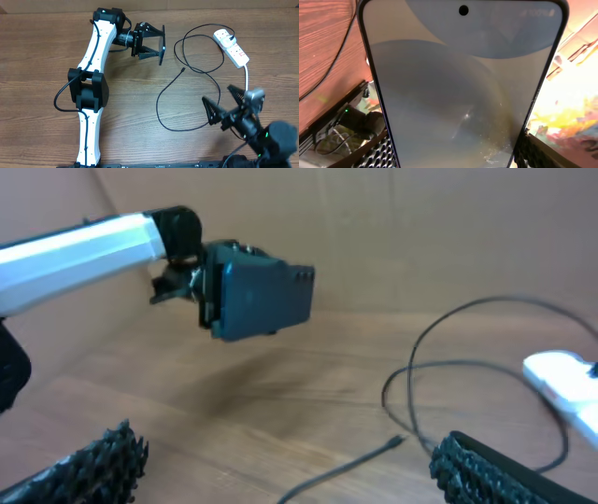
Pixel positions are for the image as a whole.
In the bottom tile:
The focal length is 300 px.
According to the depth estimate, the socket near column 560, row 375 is 15 inches from the camera.
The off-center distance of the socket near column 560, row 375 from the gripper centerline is 13 inches to the right.
